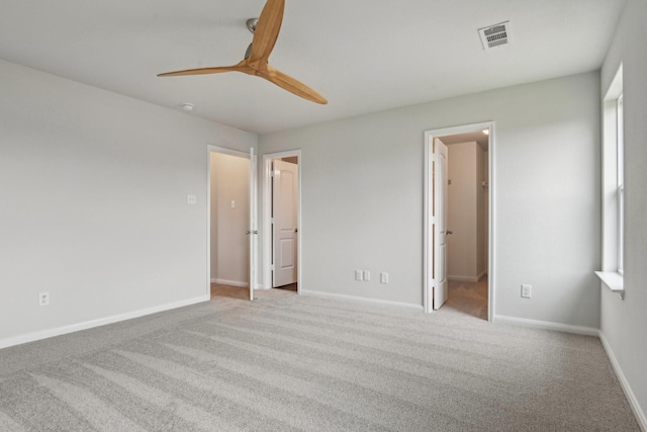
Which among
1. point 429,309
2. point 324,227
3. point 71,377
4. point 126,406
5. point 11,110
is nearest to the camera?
point 126,406

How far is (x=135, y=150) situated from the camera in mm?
3900

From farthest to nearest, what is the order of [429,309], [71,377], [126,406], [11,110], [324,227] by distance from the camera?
[324,227]
[429,309]
[11,110]
[71,377]
[126,406]

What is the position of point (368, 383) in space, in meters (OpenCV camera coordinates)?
(0.30, 1.11, 2.29)

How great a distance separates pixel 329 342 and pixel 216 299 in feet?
7.30

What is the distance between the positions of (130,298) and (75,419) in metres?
2.10

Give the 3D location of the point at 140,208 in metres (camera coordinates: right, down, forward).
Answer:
(-2.08, -0.08, 3.93)

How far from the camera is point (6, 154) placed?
2.95 m

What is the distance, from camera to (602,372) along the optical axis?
2.44 meters

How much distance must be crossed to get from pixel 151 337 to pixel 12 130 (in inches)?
85.0

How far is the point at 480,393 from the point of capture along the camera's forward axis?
2172mm

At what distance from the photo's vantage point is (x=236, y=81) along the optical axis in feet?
11.2

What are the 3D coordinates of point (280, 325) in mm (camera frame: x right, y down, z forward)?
(-440, 1118, 3555)

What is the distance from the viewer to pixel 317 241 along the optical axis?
495 cm

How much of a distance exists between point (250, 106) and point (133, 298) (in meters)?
2.57

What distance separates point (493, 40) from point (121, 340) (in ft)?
13.1

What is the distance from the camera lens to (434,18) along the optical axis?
7.71 feet

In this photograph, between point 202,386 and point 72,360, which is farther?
point 72,360

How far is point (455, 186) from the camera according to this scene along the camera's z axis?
6316mm

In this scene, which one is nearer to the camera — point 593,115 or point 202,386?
point 202,386

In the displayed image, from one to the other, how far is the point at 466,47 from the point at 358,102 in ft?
4.99

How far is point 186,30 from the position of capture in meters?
2.50

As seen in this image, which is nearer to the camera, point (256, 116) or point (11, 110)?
point (11, 110)
